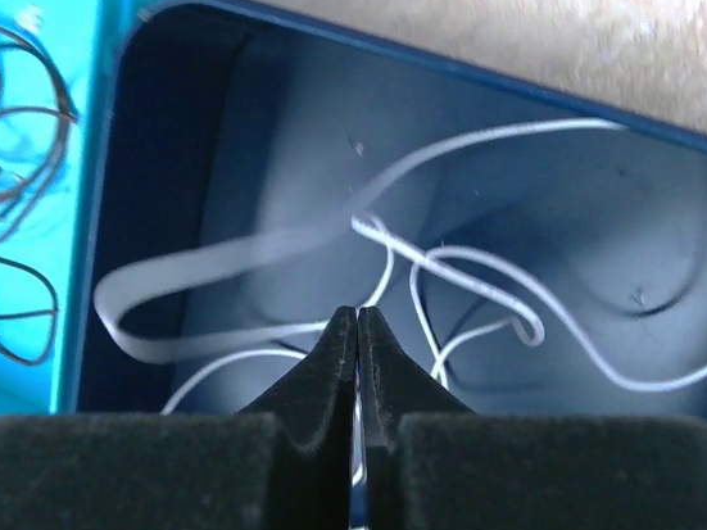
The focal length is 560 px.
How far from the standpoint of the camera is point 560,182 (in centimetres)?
15.7

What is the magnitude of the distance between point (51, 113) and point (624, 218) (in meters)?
0.186

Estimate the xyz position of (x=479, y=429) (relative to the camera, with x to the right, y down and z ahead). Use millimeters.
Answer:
(8, 10, 34)

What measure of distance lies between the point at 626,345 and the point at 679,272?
2.6 centimetres

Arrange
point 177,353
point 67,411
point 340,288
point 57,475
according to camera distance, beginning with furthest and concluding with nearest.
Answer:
point 177,353 > point 340,288 > point 67,411 > point 57,475

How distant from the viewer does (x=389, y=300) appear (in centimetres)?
18.0

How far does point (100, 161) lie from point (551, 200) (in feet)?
0.391

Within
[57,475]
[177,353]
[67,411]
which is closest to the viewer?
[57,475]

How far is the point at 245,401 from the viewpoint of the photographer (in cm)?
20.6

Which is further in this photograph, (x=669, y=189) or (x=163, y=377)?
(x=163, y=377)

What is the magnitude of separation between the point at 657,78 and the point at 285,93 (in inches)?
4.13

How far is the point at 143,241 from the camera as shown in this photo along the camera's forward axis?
0.158m

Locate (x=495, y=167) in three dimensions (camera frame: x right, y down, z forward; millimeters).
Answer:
(41, -28, 160)

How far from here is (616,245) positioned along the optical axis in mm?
157

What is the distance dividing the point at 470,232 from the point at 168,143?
0.090m

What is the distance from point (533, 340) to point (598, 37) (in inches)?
3.47

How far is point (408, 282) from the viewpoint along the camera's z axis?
0.177 meters

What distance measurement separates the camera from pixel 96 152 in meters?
0.132

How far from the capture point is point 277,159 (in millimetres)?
177

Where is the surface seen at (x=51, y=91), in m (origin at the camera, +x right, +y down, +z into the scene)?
(-0.104, -0.060, 0.193)

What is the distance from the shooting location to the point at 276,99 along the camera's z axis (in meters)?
0.172

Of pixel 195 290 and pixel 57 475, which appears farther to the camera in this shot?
pixel 195 290

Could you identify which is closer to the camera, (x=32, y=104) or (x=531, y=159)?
(x=531, y=159)
